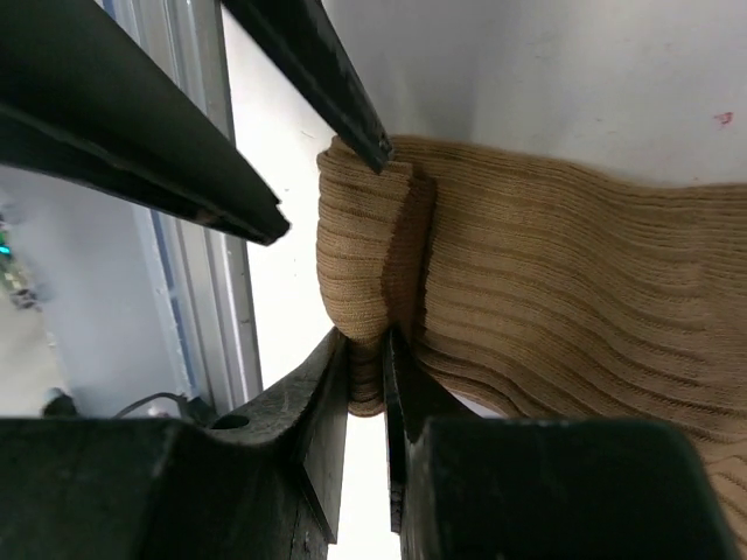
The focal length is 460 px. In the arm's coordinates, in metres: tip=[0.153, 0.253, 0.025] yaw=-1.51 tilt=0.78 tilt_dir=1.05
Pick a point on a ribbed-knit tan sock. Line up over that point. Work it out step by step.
Ribbed-knit tan sock: pixel (556, 288)
Going straight down, the gripper lands at: (396, 315)
Gap right in the image ≈ 0.054 m
Gap up in the image ≈ 0.033 m
Image right, in the arm's axes = (cos(yaw), sin(yaw)) = (cos(-1.51), sin(-1.51)) = (0.061, -0.998)
Image up, in the arm's axes = (-sin(yaw), cos(yaw)) = (0.998, 0.061)
Move = gap right · image right + gap up · image up = 0.054 · (0.061, -0.998) + 0.033 · (0.998, 0.061) = (0.036, -0.052) m
Goal = tip + move = (0.153, 0.253) + (0.036, -0.052) = (0.189, 0.201) m
Length of the move = √(0.036² + (-0.052)²) = 0.063 m
Lined up already (within 0.02 m)? 0.063 ≥ 0.02, so no
